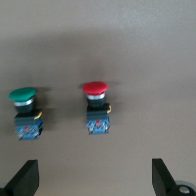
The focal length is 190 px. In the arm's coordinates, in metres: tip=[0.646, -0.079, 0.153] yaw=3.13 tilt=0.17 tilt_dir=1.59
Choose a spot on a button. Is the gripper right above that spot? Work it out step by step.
Button: pixel (96, 102)
Where the gripper would land: (99, 104)
Error right in the image ≈ -0.005 m
Error up in the image ≈ 0.004 m
Image right, in the arm's axes = (cos(yaw), sin(yaw)) = (cos(3.13), sin(3.13)) = (-1.000, 0.012)
Image up, in the arm's axes = (-sin(yaw), cos(yaw)) = (-0.012, -1.000)
Move = error right × image right + error up × image up = -0.005 × (-1.000, 0.012) + 0.004 × (-0.012, -1.000) = (0.005, -0.004) m
Goal = tip + move = (0.646, -0.079) + (0.005, -0.004) = (0.651, -0.083) m
Length of the move = √(0.005² + (-0.004)²) = 0.006 m
Lined up (within 0.02 m)? 0.006 < 0.02, so yes
